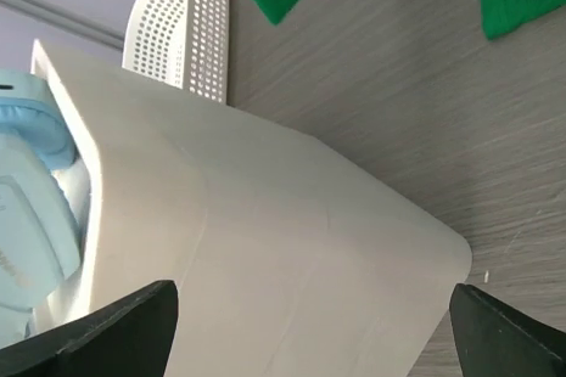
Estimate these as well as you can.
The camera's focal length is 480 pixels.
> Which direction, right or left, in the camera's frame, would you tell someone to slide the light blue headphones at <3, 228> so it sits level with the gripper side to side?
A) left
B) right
B) right
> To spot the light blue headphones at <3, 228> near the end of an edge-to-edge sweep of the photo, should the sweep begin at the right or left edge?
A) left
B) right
B) right
